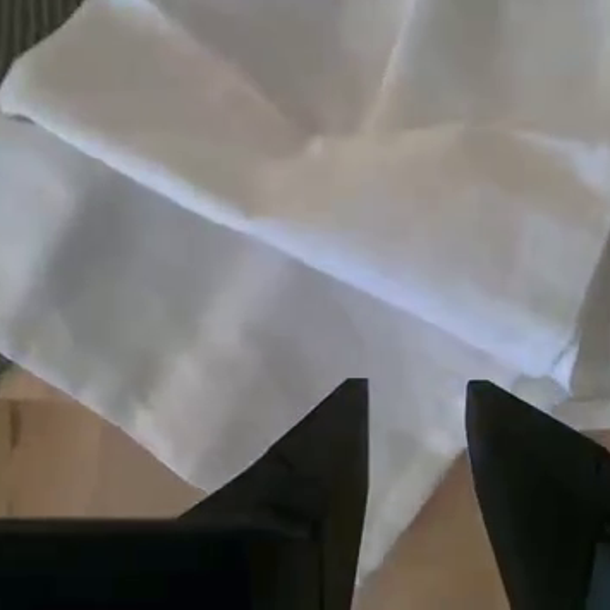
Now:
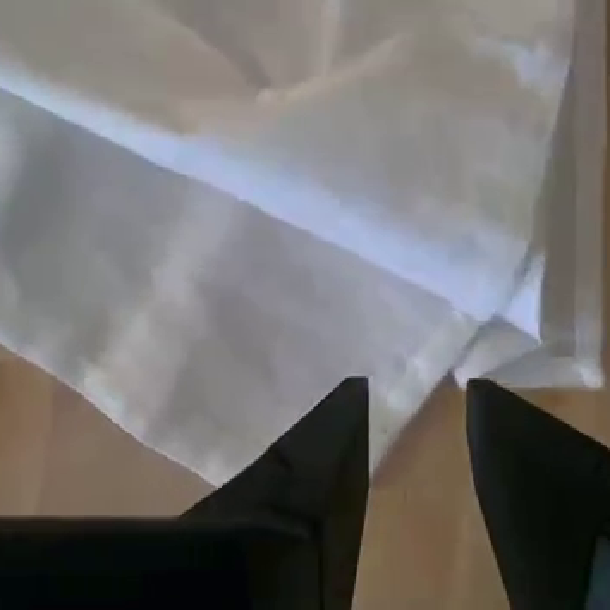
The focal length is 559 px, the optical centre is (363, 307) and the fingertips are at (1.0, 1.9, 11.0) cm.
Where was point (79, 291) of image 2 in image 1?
[131, 335]
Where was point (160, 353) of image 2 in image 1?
[209, 396]
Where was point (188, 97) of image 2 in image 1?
[245, 159]
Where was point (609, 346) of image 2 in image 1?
out of view
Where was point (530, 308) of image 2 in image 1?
[569, 361]
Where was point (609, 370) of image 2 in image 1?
out of view
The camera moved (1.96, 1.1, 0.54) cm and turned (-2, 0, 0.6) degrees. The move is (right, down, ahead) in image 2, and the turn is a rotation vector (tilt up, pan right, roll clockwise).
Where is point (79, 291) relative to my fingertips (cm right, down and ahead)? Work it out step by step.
Match in image 1: (131, 335)
Lens distortion: small
Without the rotation = (131, 335) rotated by (2, 0, -0.6) degrees = (131, 318)
Parallax in x = 131 - 79 = 52 px
Pixels from centre = 131 - 363 = -232 px
Depth = (focal length * move right - pixels from centre * move ahead) / parallax = (559 * 1.96 - (-232) * 0.54) / 52 = (1095.64 - (-125.28)) / 52 = 1220.92 / 52 = 23.5 cm
Right of the camera = (x - centre x) * depth / focal length = (79 - 363) * 23.5 / 559 = -11.9 cm
Down from the camera = (y - centre y) * depth / focal length = (291 - 307) * 23.5 / 559 = -0.7 cm
From the fingertips = (right, down, depth) - fingertips = (-11.9, -0.7, 23.5) - (1.0, 1.9, 11.0) = (-12.9, -2.6, 12.5) cm
Between the fingers? no
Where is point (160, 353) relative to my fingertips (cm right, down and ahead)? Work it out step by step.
Match in image 1: (209, 396)
Lens distortion: small
Without the rotation = (209, 396) rotated by (2, 0, -0.6) degrees = (211, 378)
Parallax in x = 211 - 160 = 51 px
Pixels from centre = 211 - 363 = -152 px
Depth = (focal length * move right - pixels from centre * move ahead) / parallax = (559 * 1.96 - (-152) * 0.54) / 51 = (1095.64 - (-82.08)) / 51 = 1177.72 / 51 = 23.1 cm
Right of the camera = (x - centre x) * depth / focal length = (160 - 363) * 23.1 / 559 = -8.4 cm
Down from the camera = (y - centre y) * depth / focal length = (353 - 307) * 23.1 / 559 = 1.9 cm
From the fingertips = (right, down, depth) - fingertips = (-8.4, 1.9, 23.1) - (1.0, 1.9, 11.0) = (-9.4, 0.0, 12.1) cm
Between the fingers? no
